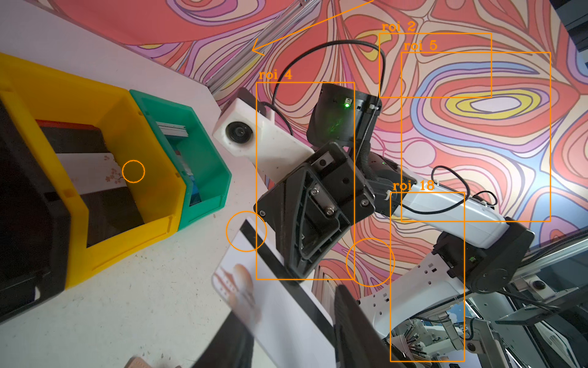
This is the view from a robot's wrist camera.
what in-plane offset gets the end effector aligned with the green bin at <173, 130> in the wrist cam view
Left 207mm; up 2mm
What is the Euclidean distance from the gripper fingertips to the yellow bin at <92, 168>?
291mm
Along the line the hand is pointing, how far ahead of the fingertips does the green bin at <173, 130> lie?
289mm
